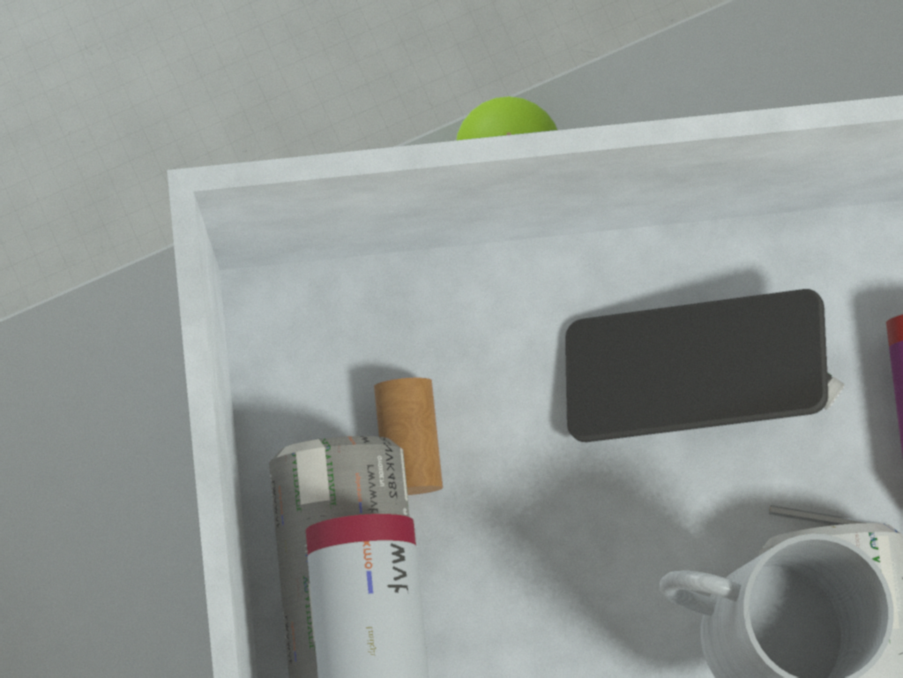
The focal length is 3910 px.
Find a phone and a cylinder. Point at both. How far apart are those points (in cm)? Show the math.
Phone: at (697, 365), depth ≈ 225.0 cm
Cylinder: at (412, 429), depth ≈ 224.9 cm
Offset across the image ≈ 16.8 cm
Depth offset = 225.0 − 224.9 = 0.1 cm
Straight-line distance = √(offset across the image² + depth offset²) = √(16.8² + 0.1²) = 16.8 cm
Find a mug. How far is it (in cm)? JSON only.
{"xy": [791, 612], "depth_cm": 217.2}
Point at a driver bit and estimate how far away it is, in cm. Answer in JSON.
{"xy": [814, 516], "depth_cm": 226.8}
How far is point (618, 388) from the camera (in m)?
2.26
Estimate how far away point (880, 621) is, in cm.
209.6
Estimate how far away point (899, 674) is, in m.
2.18
